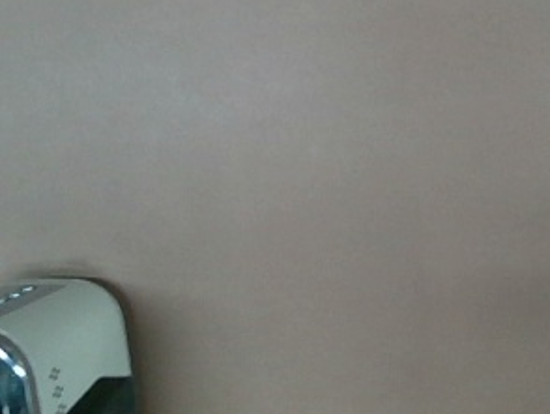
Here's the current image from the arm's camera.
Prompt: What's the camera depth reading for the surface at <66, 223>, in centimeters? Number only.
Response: 70.3

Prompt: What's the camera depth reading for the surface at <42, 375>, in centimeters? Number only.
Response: 55.3

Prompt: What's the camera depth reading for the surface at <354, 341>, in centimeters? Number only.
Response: 66.8

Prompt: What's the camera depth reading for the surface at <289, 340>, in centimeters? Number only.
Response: 67.9

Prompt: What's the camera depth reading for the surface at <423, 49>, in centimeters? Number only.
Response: 62.9

